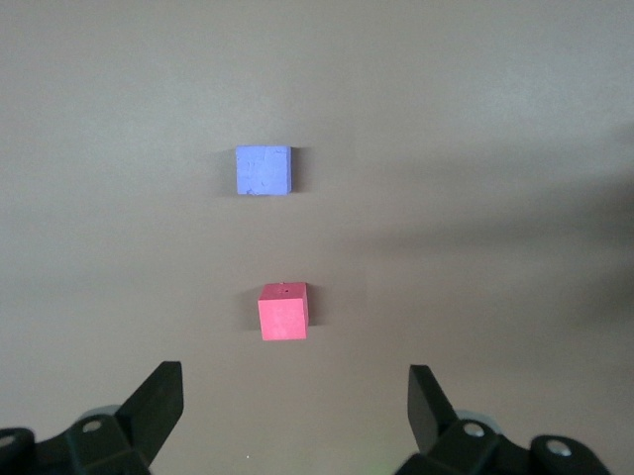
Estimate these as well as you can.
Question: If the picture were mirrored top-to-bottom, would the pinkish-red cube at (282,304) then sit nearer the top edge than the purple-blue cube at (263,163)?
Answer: Yes.

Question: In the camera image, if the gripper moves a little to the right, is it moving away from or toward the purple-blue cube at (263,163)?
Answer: Away from.

